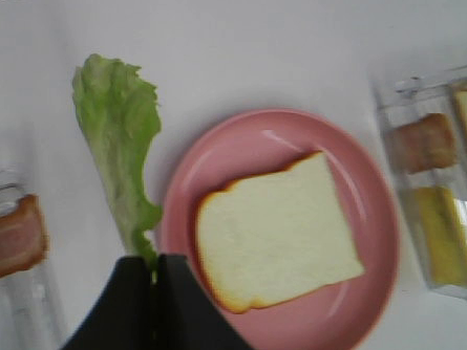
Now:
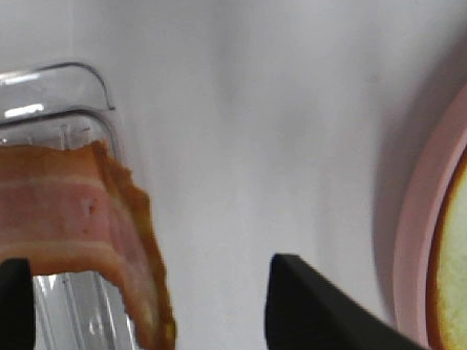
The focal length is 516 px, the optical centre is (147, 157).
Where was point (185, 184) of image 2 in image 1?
[65, 234]
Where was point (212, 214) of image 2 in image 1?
[80, 248]
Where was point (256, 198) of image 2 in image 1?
[101, 238]
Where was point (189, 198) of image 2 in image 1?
[67, 240]
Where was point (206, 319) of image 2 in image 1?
[82, 305]
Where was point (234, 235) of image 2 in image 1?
[92, 258]
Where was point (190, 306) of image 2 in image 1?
[73, 299]
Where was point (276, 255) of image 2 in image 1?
on the gripper
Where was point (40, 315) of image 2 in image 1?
out of view
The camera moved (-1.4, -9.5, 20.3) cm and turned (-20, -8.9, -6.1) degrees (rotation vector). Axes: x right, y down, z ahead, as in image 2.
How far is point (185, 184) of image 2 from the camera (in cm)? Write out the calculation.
In image 1: (65, 234)
Lens distortion: small
Corrected for the turn = (65, 234) rotated by (20, 8.9, 6.1) degrees = (148, 47)
Disparity in y = 47 - 184 = -137 px
Pixels from centre = 47 - 157 = -110 px
Depth = (focal length * move down - pixels from centre * move ahead) / disparity = (516 * (-9.5) - (-110) * 20.3) / (-137) = (-4902 - (-2233)) / (-137) = -2669 / (-137) = 19.5 cm
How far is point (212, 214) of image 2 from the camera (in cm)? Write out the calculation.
In image 1: (80, 248)
Lens distortion: small
Corrected for the turn = (80, 248) rotated by (20, 8.9, 6.1) degrees = (162, 63)
Disparity in y = 63 - 214 = -151 px
Pixels from centre = 63 - 157 = -94 px
Depth = (focal length * move down - pixels from centre * move ahead) / disparity = (516 * (-9.5) - (-94) * 20.3) / (-151) = (-4902 - (-1908.2)) / (-151) = -2993.8 / (-151) = 19.8 cm
